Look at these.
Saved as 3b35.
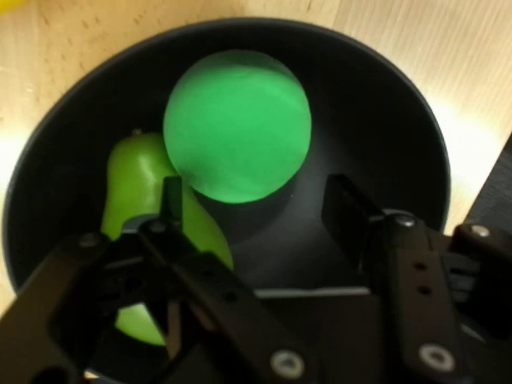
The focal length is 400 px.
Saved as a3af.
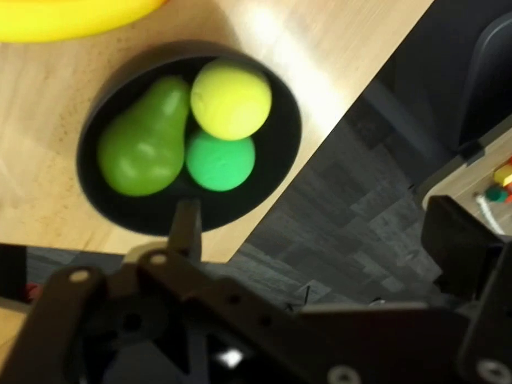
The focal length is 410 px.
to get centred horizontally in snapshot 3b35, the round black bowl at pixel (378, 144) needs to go left.
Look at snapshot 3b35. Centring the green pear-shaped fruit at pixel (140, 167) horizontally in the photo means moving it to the right.
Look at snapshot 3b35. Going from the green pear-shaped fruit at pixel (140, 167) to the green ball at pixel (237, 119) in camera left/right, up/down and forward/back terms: 39 millimeters right, 16 millimeters up and 22 millimeters back.
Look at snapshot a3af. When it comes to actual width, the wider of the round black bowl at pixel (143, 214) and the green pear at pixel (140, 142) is the round black bowl.
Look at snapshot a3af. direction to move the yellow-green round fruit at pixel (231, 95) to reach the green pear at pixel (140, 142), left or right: left
